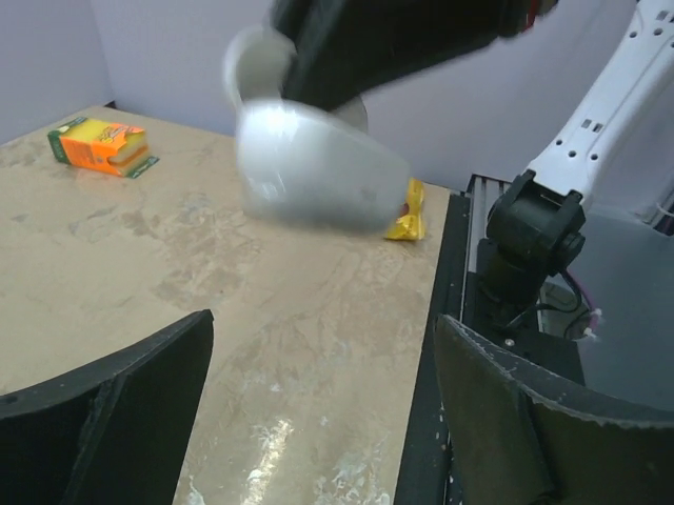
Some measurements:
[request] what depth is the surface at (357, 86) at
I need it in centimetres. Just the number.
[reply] 12.1
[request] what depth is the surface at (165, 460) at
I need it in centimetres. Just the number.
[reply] 10.9
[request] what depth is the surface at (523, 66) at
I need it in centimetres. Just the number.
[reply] 59.7
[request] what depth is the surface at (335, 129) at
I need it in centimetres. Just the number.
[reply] 9.2
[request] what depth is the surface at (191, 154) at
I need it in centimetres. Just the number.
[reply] 68.8
